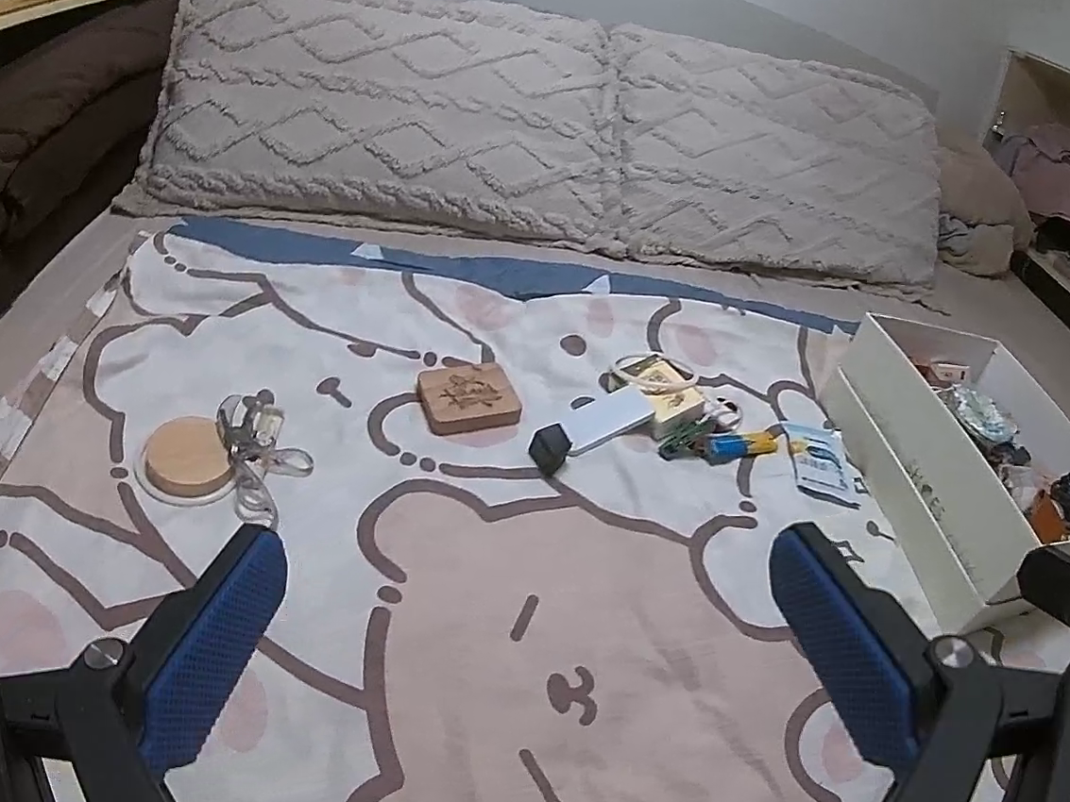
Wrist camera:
Which way along the image's horizontal axis does the round wooden coaster seen at column 185, row 455 need to go to meet the white box seen at column 961, row 531? Select left or right.
a. right
b. left
-> a
Using the wrist camera's axes, express the position of the round wooden coaster seen at column 185, row 455 relative to the square wooden coaster seen at column 463, row 399 as left/right, up/down and forward/back distances.
a. right by 18 centimeters; up by 3 centimeters; back by 12 centimeters
b. left by 18 centimeters; up by 3 centimeters; back by 12 centimeters
c. right by 18 centimeters; down by 3 centimeters; back by 12 centimeters
d. left by 18 centimeters; down by 3 centimeters; back by 12 centimeters
-> d
relative to the square wooden coaster seen at column 463, row 399, is the white box seen at column 961, row 531 down or up in the photo
a. up
b. down
-> b
